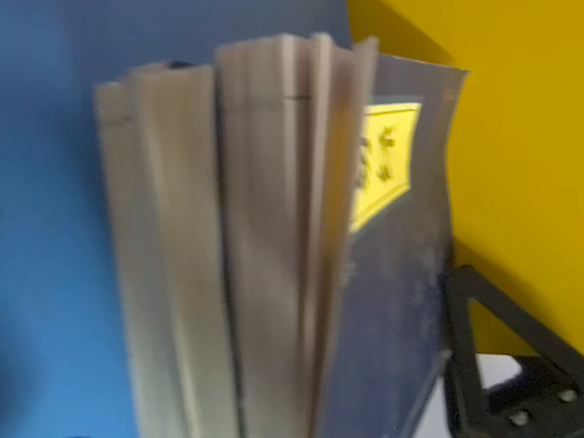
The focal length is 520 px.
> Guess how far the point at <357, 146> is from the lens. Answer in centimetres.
9.8
